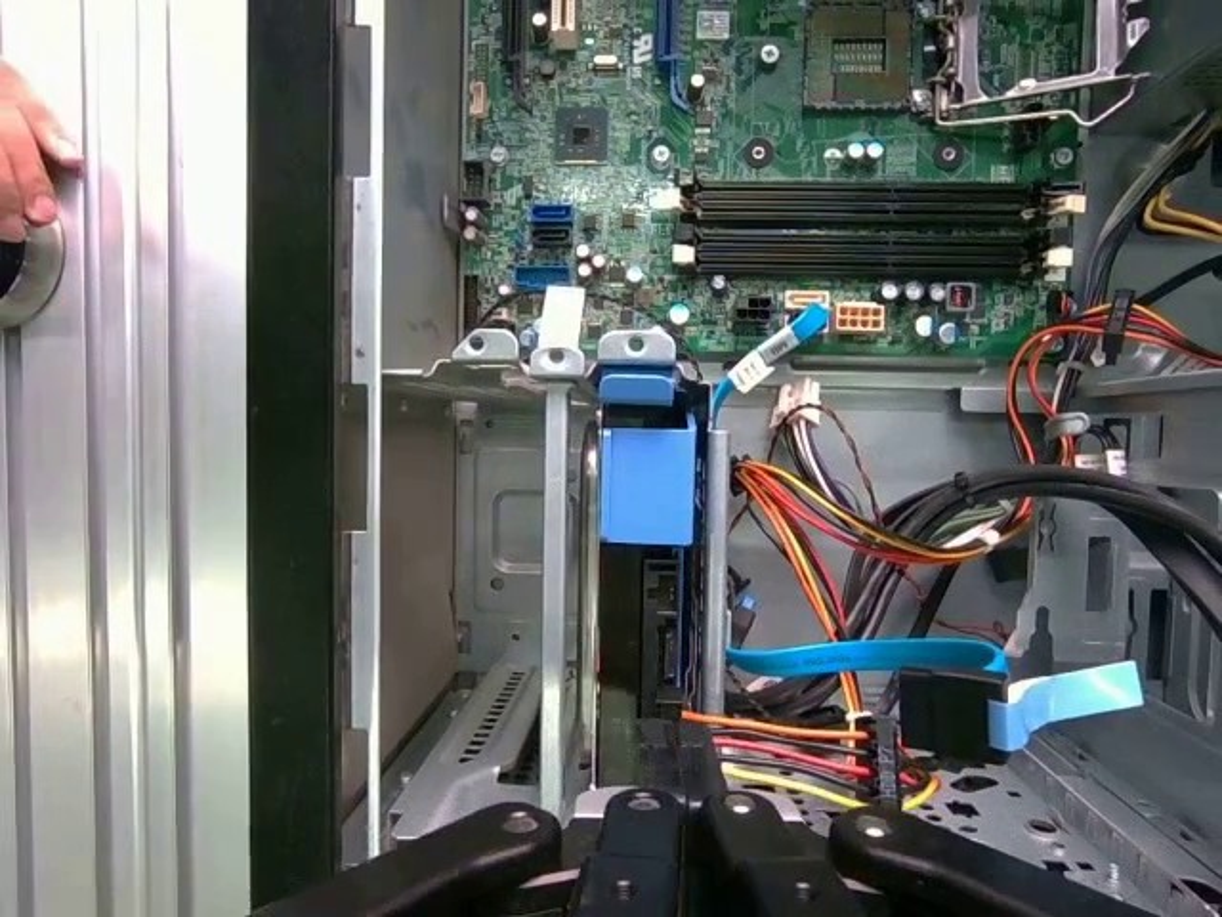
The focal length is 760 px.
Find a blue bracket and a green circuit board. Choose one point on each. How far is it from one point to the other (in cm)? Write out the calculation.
Blue bracket: at (646, 469), depth ≈ 17.3 cm
Green circuit board: at (621, 109), depth ≈ 30.8 cm
Gap in the image plane ≈ 14.7 cm
Depth gap = 30.8 - 17.3 = 13.5 cm
Distance = √(gap in the image plane² + depth gap²) = √(14.7² + 13.5²) = 20.0 cm
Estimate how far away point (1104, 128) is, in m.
0.300
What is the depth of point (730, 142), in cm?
30.5
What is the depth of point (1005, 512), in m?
0.288
